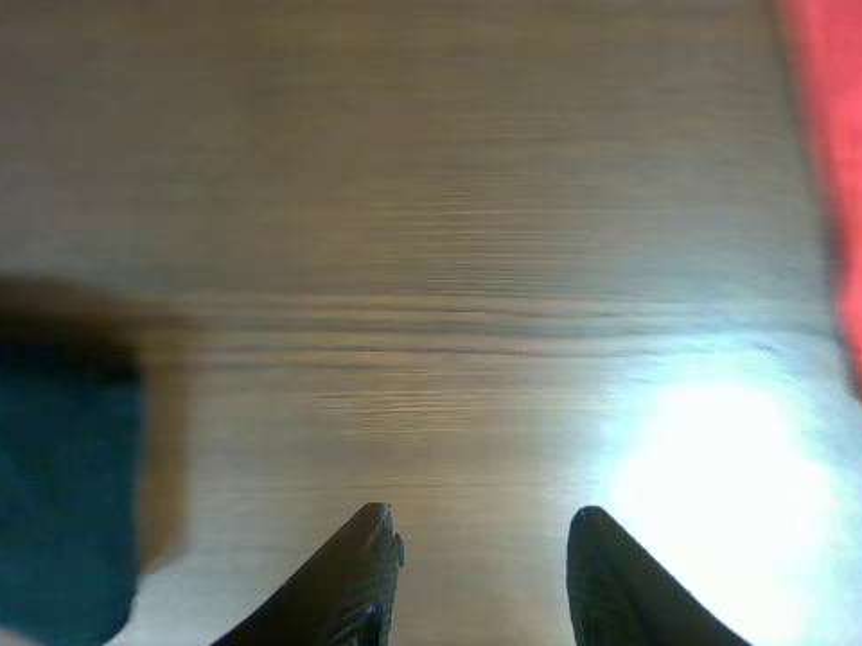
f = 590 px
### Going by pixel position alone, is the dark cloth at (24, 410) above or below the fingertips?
Above

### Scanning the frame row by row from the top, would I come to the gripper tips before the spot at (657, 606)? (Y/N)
Y

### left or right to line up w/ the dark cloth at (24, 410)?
Left

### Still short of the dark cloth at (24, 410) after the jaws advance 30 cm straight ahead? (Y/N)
N

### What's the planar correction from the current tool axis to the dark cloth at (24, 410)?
Left by 20.4 cm, down by 7.2 cm

